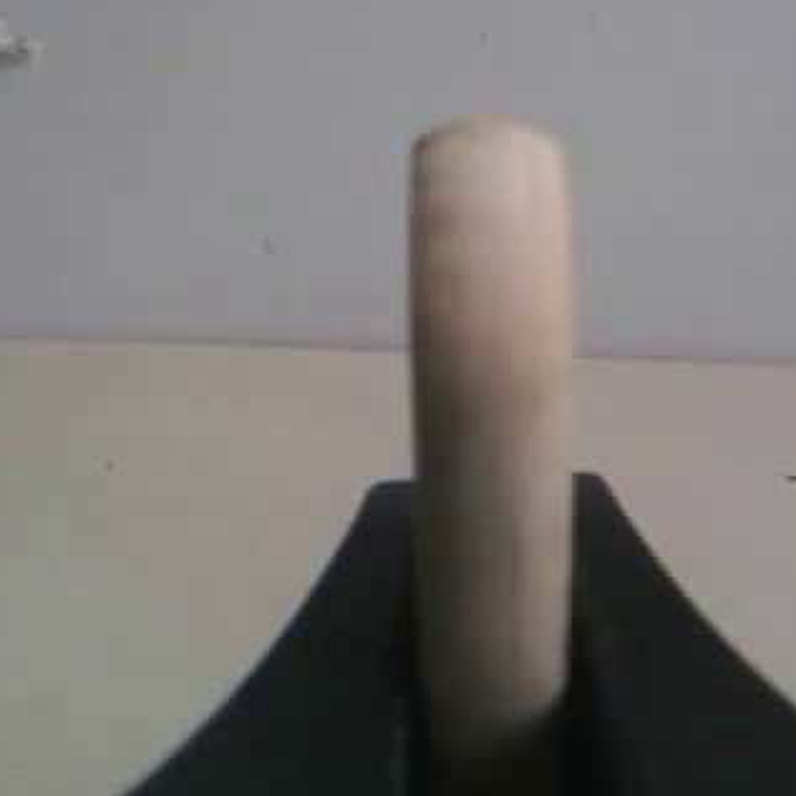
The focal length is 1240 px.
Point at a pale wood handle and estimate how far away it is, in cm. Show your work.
Location: (489, 217)
Endpoints: (416, 498), (570, 498)
Size in the image = 570 − 416 = 154 px
Physical size ≈ 1.1 cm
Depth = focal length × physical size / size in the image = 1240 × 1.1 / 154 = 8.9 cm
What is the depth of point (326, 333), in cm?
47.5
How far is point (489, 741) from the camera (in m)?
0.086
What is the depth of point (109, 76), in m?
0.439
